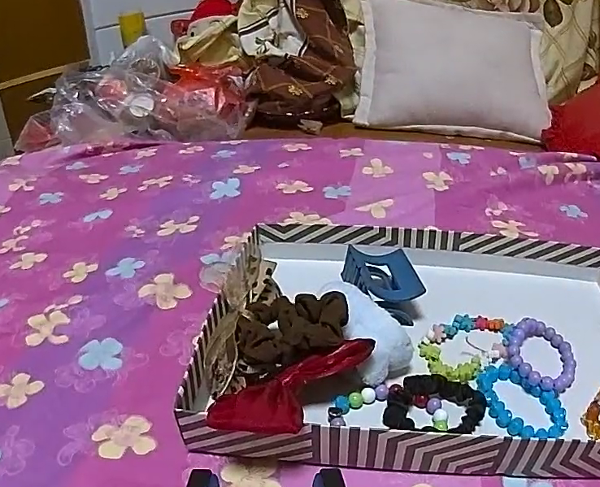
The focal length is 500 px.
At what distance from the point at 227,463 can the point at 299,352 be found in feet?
0.26

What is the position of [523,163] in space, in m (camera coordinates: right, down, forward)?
(0.317, -0.128, 0.665)

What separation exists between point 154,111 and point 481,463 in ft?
2.94

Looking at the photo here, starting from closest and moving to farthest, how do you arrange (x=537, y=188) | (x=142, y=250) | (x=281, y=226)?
1. (x=281, y=226)
2. (x=142, y=250)
3. (x=537, y=188)

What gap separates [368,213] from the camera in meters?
0.52

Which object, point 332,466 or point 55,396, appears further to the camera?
point 55,396

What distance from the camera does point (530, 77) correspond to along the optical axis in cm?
94.8

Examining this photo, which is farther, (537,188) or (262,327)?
(537,188)

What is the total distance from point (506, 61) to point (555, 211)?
546 millimetres

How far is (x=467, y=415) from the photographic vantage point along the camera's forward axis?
0.28 m

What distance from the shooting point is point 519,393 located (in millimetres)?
300

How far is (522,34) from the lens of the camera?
99.3cm

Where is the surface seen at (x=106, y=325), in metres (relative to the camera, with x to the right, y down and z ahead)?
(-0.160, 0.063, 0.387)

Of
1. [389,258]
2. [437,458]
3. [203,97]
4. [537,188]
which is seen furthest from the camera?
[203,97]

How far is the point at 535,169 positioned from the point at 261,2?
0.74m

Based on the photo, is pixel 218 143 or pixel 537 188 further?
pixel 218 143

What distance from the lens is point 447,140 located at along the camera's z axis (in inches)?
36.05

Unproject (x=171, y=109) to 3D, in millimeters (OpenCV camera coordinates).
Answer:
(-243, -270, 935)

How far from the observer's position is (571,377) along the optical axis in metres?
0.30

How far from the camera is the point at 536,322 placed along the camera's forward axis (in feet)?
1.15

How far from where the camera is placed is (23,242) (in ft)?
1.80

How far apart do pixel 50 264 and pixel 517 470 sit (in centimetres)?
48.0

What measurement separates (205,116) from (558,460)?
0.83 meters
